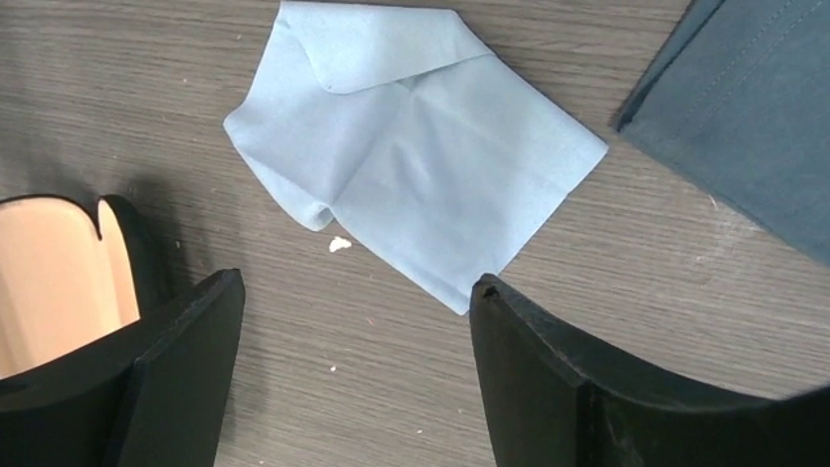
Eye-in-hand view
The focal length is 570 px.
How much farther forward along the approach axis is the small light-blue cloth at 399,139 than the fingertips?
about 3.2 inches
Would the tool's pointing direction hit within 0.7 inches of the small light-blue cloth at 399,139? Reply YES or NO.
NO
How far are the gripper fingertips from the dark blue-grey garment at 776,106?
about 5.9 inches
